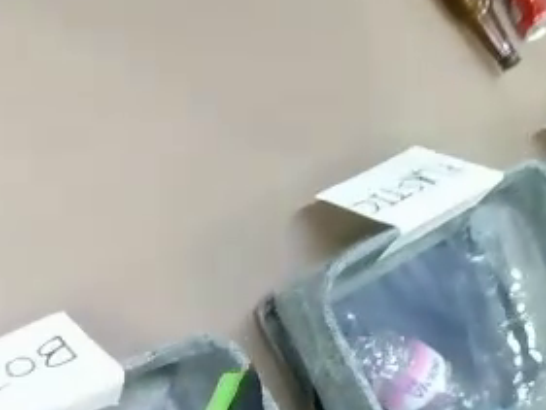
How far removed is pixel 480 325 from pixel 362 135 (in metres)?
0.208

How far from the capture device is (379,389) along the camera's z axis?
0.517 m

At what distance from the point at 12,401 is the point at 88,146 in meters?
0.224

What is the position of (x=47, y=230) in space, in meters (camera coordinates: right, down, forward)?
(-0.165, 0.017, 0.497)

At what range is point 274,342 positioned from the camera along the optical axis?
53.1 centimetres

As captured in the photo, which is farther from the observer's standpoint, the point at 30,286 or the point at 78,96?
the point at 78,96

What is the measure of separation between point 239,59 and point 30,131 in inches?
8.06

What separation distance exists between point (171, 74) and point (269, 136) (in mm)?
100

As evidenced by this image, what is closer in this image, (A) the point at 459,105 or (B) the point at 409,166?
(B) the point at 409,166

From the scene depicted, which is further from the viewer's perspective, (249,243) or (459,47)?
(459,47)

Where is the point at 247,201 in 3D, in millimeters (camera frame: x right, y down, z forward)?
(-21, -3, 577)

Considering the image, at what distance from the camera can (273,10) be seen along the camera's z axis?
0.669 m

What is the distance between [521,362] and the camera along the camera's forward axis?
60.4 cm

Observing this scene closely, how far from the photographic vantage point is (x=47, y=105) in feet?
1.750

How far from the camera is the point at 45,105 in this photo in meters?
0.534

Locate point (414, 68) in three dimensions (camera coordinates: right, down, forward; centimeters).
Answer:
(14.6, -14.4, 72.3)

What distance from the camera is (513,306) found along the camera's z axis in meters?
0.631

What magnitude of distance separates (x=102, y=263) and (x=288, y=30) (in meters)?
0.300

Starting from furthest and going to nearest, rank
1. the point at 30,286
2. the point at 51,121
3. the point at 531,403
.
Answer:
1. the point at 531,403
2. the point at 51,121
3. the point at 30,286

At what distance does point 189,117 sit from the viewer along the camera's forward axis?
0.584 m

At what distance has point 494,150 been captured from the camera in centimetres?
72.7

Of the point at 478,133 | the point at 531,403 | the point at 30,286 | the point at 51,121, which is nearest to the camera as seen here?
the point at 30,286

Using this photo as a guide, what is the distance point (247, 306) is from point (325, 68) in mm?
254
